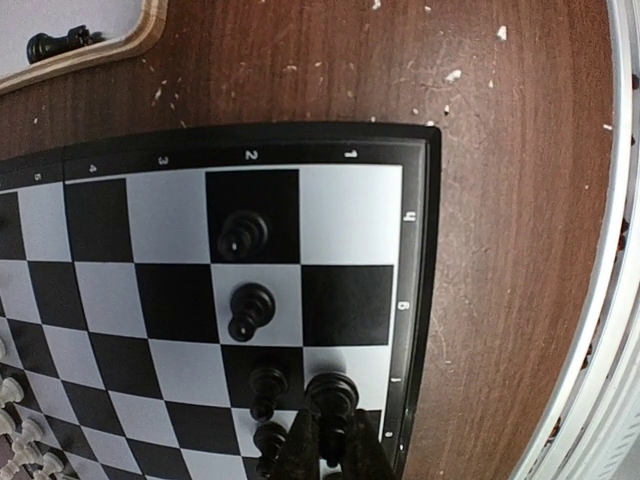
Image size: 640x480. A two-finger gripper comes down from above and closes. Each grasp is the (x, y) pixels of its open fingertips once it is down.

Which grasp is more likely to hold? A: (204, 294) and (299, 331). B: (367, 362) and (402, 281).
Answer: A

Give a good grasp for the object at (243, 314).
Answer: [[244, 348], [264, 264]]

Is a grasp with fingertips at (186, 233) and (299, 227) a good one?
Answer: Yes

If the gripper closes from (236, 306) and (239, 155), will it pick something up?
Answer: No

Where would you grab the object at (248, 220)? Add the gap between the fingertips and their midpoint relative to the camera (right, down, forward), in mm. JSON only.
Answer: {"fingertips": [[156, 229], [338, 238]], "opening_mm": 62, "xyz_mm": [-28, -5, 105]}

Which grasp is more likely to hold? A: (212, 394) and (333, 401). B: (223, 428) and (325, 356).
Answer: A

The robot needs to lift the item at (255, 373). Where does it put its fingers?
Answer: [[197, 386], [344, 404]]

